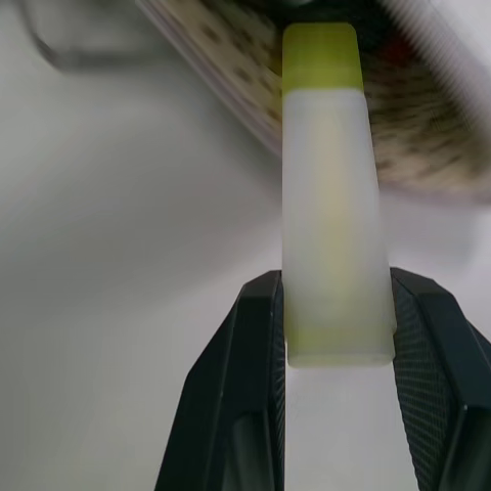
teleop here, will the highlighter fit between the pads at 0.96 centimetres open? Answer: no
What depth does the camera see the highlighter at (cm)? Round it. Just the number. Answer: 9
